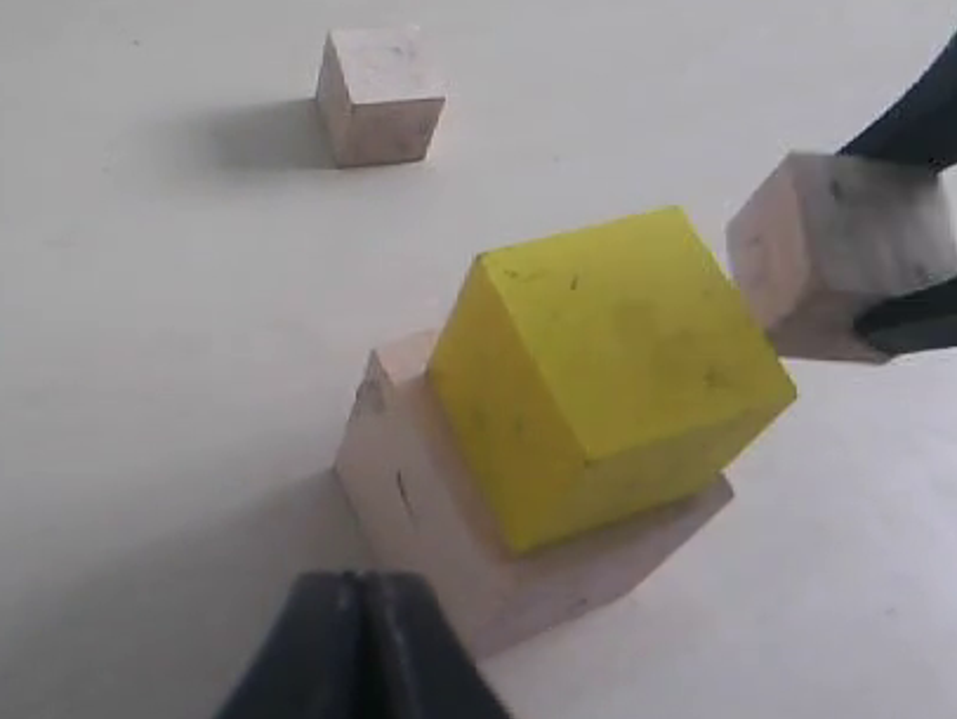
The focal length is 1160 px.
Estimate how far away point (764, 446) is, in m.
0.436
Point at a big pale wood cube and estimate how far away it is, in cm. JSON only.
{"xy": [413, 491], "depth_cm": 33.8}
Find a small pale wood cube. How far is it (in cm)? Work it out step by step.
Position in the image: (380, 95)
Edges: (378, 30), (383, 164)
Span in the image = √((383 - 378)² + (164 - 30)²) = 134 px
Actual span ≈ 5.2 cm
Depth = focal length · actual span / span in the image = 1160 · 5.2 / 134 = 45.0 cm
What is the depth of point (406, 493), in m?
0.345
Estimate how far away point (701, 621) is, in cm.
39.4
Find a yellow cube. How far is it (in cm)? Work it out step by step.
Position in the image: (606, 368)
Edges: (457, 437), (741, 299)
Span in the image = √((741 - 457)² + (437 - 299)²) = 316 px
Actual span ≈ 8.1 cm
Depth = focal length · actual span / span in the image = 1160 · 8.1 / 316 = 29.7 cm
